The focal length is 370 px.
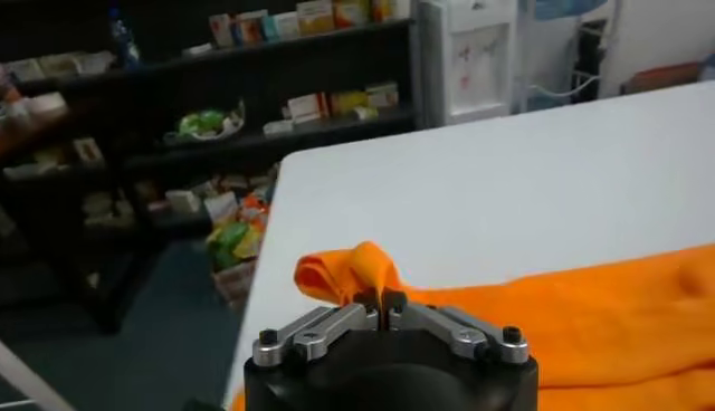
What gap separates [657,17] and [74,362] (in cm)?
293.1

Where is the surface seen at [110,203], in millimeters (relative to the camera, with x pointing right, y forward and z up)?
(-1294, 1909, 39)

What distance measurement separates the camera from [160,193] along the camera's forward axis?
6.322 ft

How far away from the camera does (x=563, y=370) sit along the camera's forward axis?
0.26 metres

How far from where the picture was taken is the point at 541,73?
183.3cm

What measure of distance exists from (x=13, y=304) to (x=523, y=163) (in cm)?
205.2

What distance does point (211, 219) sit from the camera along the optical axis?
163.0 cm

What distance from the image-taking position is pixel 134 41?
1483 millimetres

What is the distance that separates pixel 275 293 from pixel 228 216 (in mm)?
1399

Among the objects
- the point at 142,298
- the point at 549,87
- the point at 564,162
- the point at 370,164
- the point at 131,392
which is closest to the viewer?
the point at 564,162

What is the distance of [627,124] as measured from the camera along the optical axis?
0.55m

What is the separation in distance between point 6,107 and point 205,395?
1.28 meters

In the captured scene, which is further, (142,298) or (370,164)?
(142,298)

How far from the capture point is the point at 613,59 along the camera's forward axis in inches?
73.36

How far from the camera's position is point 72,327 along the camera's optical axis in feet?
4.87

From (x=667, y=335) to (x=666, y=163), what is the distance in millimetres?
284

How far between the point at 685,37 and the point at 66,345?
3120mm

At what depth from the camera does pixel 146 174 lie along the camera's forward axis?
1910 mm

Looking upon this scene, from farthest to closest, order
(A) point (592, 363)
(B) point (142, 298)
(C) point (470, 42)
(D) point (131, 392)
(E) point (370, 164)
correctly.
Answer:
(B) point (142, 298) → (C) point (470, 42) → (D) point (131, 392) → (E) point (370, 164) → (A) point (592, 363)

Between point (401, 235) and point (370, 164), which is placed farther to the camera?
point (370, 164)

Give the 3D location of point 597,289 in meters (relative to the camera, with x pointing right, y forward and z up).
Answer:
(0.194, 0.296, -0.063)

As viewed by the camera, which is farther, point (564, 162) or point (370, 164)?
point (370, 164)

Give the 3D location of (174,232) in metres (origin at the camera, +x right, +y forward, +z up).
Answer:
(-0.961, 1.927, -0.113)
